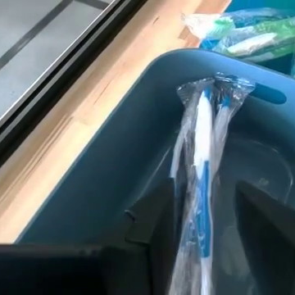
- Let me know the depth of the grey bin near <123, 147>.
A: 19 millimeters
B: 41 millimeters
C: 190 millimeters
D: 89 millimeters
- C
- how far till the fingertips are even with the blue toothbrush near <200, 165>
A: 154 millimeters
B: 16 millimeters
C: 73 millimeters
D: 34 millimeters
- C
- how much left or right till im lined up with the grey bin near <123, 147>
A: left: 52 millimeters
B: right: 52 millimeters
- A
